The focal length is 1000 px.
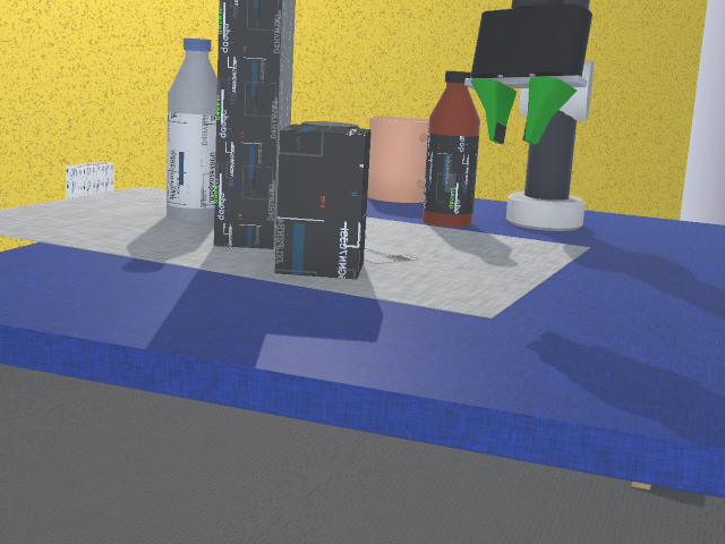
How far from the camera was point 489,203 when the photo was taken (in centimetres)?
138.4

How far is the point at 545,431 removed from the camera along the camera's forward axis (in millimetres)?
580

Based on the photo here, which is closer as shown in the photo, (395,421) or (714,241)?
(395,421)

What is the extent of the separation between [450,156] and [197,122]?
29.2cm

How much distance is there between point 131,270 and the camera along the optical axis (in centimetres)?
88.3

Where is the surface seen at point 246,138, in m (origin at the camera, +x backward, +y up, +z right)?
(-0.973, 0.129, -0.113)

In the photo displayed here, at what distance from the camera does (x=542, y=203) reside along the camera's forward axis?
1.19 metres

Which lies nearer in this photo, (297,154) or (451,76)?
(297,154)

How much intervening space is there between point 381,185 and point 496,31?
47.1 centimetres

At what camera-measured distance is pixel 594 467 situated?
0.57 m

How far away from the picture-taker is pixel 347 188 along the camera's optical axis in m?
0.87

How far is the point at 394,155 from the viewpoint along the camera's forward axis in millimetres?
1333

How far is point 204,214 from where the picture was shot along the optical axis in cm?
112.1

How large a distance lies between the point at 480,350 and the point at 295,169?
0.27 metres

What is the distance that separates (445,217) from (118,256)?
16.24 inches

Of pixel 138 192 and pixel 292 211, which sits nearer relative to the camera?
pixel 292 211

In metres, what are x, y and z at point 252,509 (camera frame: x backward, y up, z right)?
(-2.227, -0.527, -0.245)
